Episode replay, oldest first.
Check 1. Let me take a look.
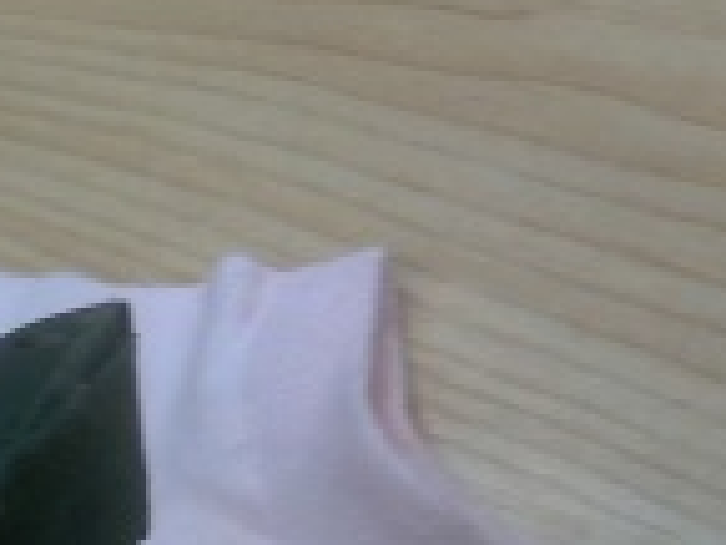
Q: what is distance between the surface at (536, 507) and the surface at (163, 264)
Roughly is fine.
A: about 0.08 meters
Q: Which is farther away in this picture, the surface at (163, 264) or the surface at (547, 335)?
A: the surface at (163, 264)
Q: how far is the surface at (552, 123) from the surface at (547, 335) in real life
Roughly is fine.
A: about 0.04 meters
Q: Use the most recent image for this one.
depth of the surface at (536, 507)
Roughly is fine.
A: about 0.14 meters
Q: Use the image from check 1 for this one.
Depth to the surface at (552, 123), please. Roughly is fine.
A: about 0.18 meters
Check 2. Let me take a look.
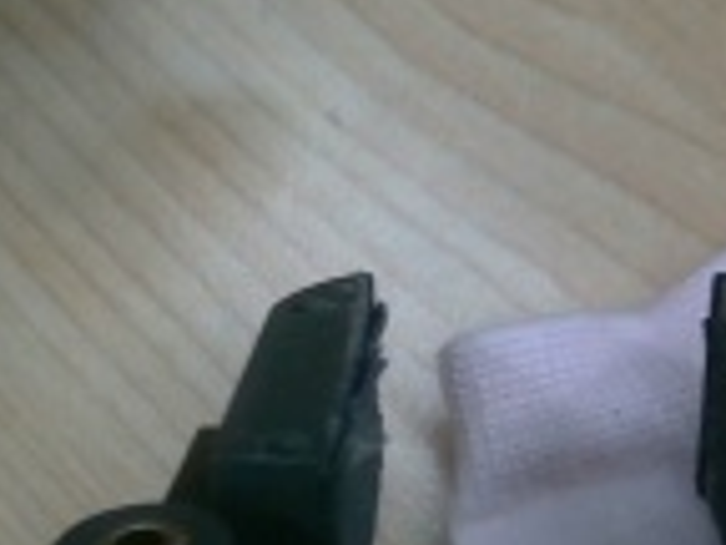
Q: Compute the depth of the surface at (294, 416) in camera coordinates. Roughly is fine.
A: about 0.08 meters
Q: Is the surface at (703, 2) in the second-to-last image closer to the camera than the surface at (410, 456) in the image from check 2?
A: nope
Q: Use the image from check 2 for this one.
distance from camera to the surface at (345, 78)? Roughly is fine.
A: about 0.15 meters
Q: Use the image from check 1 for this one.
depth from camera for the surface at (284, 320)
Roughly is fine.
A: about 0.16 meters
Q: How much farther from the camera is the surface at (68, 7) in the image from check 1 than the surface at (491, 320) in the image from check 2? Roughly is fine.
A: 0.12 meters
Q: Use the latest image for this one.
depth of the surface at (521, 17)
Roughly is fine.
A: about 0.15 meters
